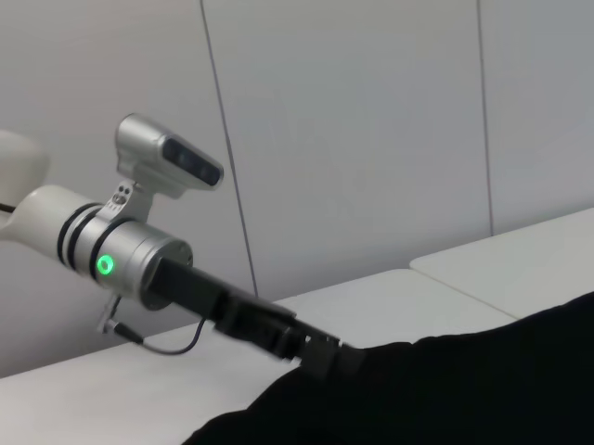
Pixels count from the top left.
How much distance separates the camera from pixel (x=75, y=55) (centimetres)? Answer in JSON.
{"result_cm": 68.8}
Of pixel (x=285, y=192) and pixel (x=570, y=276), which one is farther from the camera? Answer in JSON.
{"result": "pixel (x=285, y=192)"}
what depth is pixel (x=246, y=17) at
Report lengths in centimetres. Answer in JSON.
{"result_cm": 73.0}
